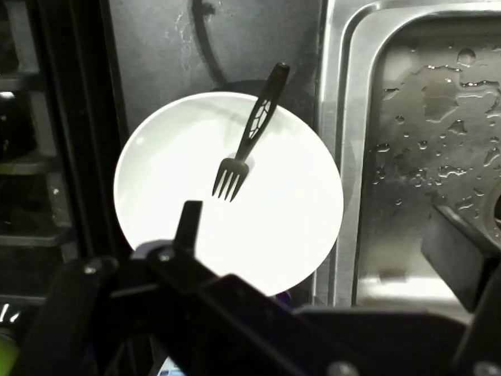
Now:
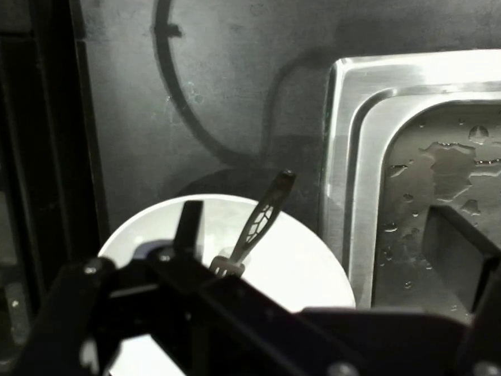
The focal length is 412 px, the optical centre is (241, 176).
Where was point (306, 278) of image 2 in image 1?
[301, 171]
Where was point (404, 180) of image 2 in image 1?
[395, 103]
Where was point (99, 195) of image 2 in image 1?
[120, 109]
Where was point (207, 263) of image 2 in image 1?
[216, 167]
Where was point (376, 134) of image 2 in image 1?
[365, 46]
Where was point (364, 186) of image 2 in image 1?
[354, 94]
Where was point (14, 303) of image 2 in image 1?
[55, 190]
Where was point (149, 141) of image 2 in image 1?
[163, 57]
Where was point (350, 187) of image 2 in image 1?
[342, 95]
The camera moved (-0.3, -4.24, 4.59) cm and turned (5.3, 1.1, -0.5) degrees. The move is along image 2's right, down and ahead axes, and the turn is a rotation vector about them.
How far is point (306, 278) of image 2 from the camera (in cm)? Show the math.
Match in image 1: (301, 171)
Lens distortion: small
Corrected for the turn = (301, 171) rotated by (-5.3, -1.1, 0.5) degrees = (293, 210)
Shift in y = 210 - 278 = -68 px
Pixels from centre = 210 - 176 = 34 px
Depth = (focal length * move down - pixels from centre * move ahead) / shift = (412 * (-4.24) - 34 * 4.59) / (-68) = (-1746.88 - 156.06) / (-68) = -1902.94 / (-68) = 28.0 cm
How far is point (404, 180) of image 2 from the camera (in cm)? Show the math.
Match in image 1: (395, 103)
Lens distortion: small
Corrected for the turn = (395, 103) rotated by (-5.3, -1.1, 0.5) degrees = (385, 143)
Shift in y = 143 - 180 = -37 px
Pixels from centre = 143 - 176 = -33 px
Depth = (focal length * move down - pixels from centre * move ahead) / shift = (412 * (-4.24) - (-33) * 4.59) / (-37) = (-1746.88 - (-151.47)) / (-37) = -1595.41 / (-37) = 43.1 cm
